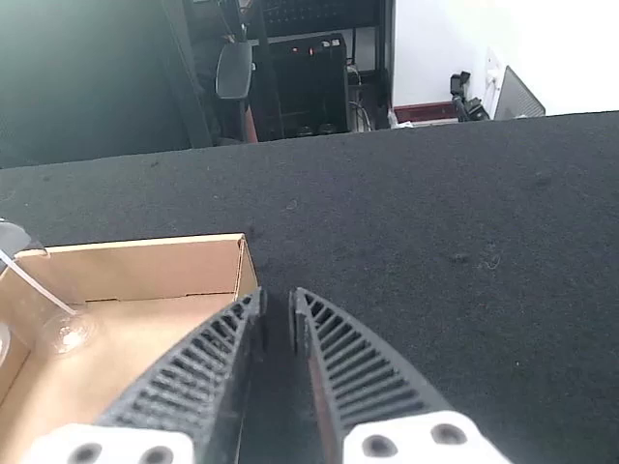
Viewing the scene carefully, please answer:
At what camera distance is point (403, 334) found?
10.11 inches

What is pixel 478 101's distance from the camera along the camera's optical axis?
1437 mm

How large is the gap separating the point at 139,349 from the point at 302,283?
109 mm

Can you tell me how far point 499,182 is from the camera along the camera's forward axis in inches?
13.31

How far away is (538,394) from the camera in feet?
0.735

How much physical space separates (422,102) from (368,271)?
5.875 feet

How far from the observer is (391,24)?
74.25 inches

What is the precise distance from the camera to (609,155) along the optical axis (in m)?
0.344

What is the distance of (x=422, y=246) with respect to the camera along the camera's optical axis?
30.2 centimetres

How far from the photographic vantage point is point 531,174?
0.340 m

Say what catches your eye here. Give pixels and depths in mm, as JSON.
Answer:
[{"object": "box", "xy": [146, 262], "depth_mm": 267}]

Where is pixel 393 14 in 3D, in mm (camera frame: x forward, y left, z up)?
(1832, -372, 881)

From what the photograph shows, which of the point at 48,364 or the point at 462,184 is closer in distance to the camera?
the point at 48,364

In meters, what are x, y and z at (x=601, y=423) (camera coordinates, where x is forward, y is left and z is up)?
(0.210, -0.143, -0.095)

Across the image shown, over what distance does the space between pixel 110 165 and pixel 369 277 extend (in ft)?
0.926

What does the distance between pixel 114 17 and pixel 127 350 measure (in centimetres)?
46.9

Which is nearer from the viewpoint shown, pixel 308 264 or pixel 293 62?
pixel 308 264

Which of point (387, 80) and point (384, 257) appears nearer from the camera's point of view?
point (384, 257)
